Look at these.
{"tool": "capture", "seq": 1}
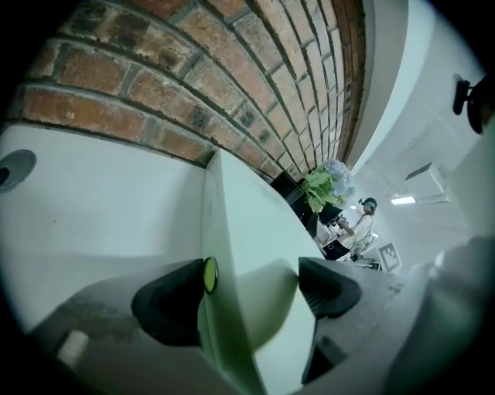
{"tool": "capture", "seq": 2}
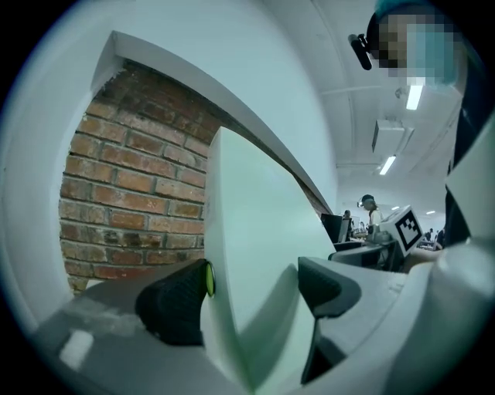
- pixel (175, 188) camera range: 342 mm
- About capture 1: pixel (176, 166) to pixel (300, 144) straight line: 417 mm
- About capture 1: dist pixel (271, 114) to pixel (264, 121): 26 mm
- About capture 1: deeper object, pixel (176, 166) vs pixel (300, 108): pixel (300, 108)
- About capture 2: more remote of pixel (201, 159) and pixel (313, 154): pixel (313, 154)
